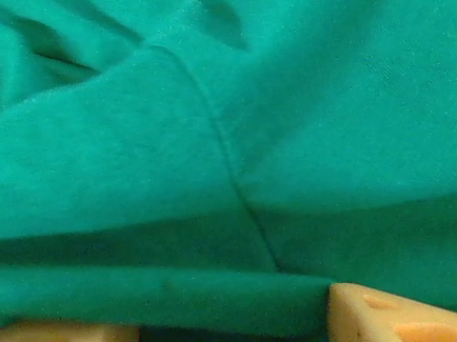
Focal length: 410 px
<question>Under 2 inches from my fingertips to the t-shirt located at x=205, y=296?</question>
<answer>yep</answer>
